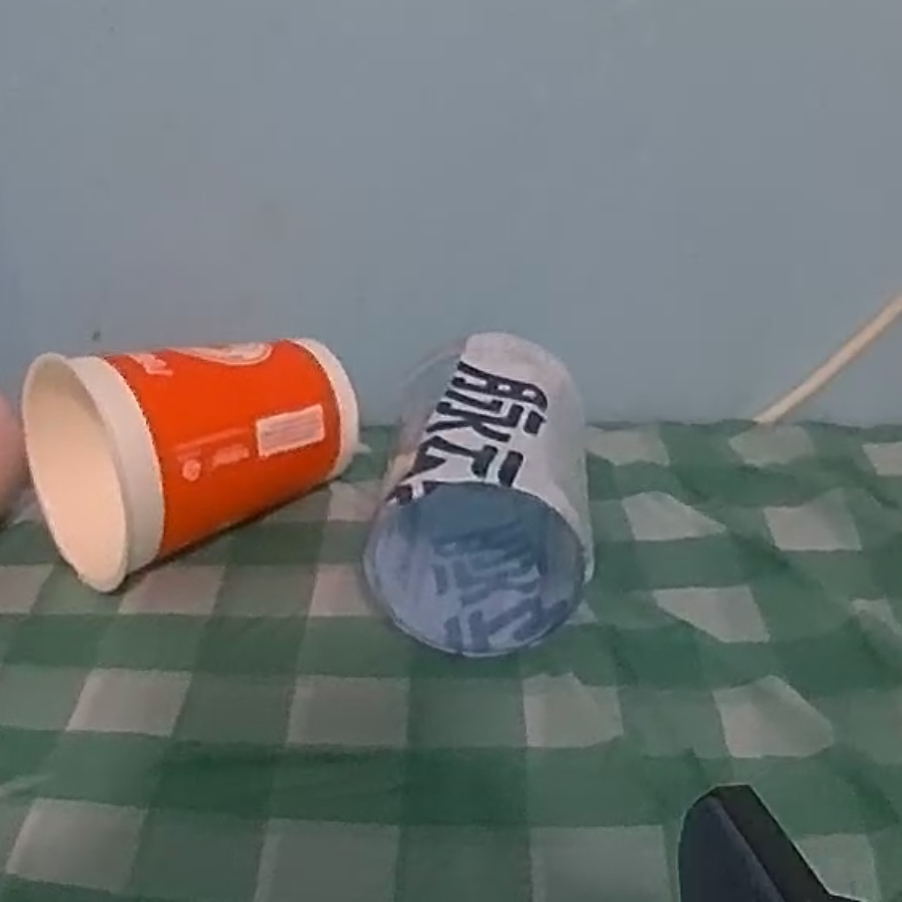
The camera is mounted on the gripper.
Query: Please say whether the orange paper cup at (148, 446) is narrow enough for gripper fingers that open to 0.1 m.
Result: Yes.
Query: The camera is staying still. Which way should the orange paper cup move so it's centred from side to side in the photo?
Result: right
